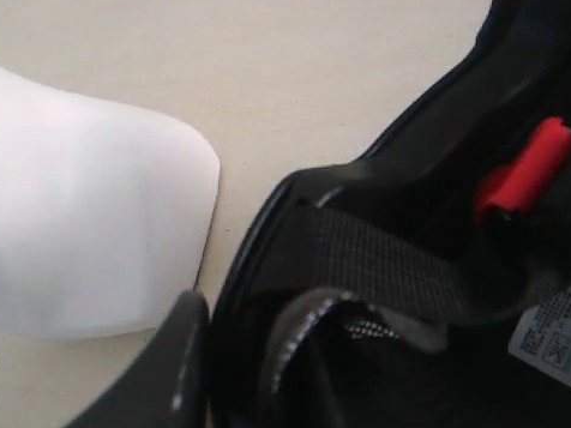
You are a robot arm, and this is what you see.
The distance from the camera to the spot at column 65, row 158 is 286 millimeters.
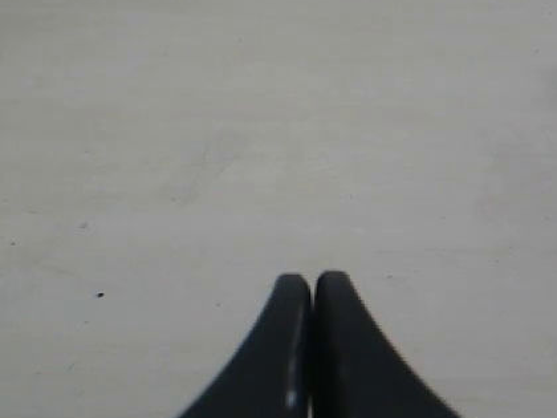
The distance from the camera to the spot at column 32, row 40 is 582 millimeters.
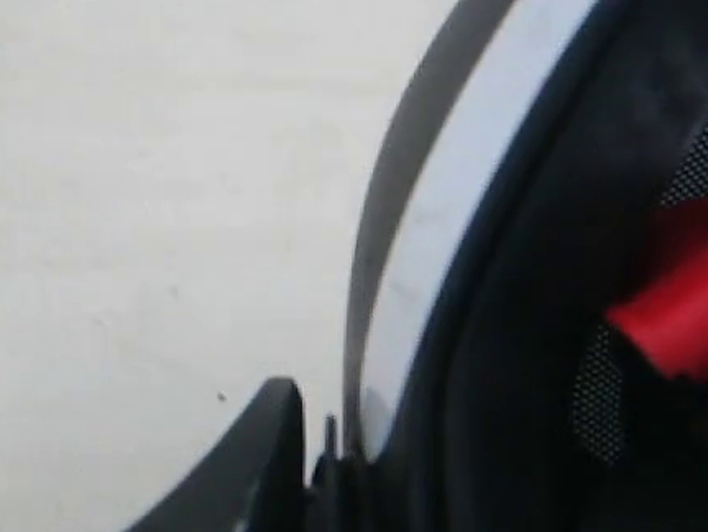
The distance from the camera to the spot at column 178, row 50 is 444 millimeters.
